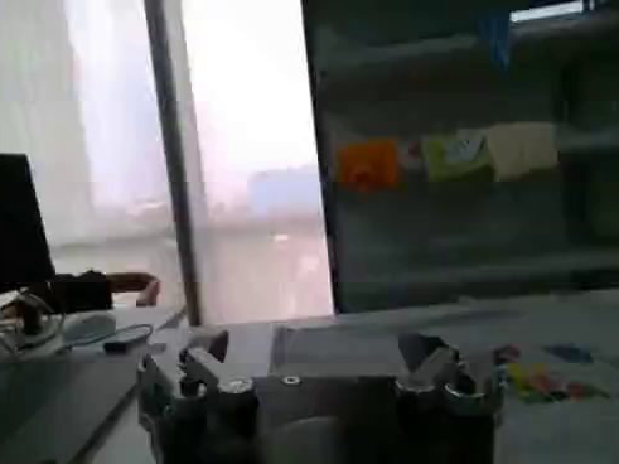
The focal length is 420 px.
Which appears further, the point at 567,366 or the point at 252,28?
the point at 252,28

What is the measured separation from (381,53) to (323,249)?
877mm

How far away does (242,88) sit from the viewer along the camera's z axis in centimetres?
186.4

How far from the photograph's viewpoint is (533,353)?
525 millimetres

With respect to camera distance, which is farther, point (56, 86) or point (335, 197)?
point (56, 86)

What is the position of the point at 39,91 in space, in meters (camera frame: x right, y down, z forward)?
(-1.316, -0.686, 1.958)

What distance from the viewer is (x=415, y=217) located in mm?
1658

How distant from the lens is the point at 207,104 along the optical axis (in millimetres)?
1891

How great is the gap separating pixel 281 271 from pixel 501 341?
1404mm

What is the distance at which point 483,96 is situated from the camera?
5.367 ft

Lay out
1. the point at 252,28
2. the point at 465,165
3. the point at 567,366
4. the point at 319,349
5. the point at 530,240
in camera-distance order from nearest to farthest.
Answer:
the point at 567,366
the point at 319,349
the point at 465,165
the point at 530,240
the point at 252,28

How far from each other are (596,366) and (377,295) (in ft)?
3.88

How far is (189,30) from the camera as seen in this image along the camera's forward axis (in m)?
1.87

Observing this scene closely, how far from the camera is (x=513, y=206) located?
64.56 inches

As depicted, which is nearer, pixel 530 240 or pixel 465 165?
pixel 465 165

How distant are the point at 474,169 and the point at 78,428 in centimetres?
117.5

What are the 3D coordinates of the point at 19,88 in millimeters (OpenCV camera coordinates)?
(-1422, -702, 1962)

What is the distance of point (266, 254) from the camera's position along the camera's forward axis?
1.92m

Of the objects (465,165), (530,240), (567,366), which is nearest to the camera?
(567,366)

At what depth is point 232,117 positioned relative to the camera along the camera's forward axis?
188.3 centimetres

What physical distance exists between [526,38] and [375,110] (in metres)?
0.56

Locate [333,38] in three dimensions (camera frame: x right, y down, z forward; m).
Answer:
(0.094, -0.770, 1.666)

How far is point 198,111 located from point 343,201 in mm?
813
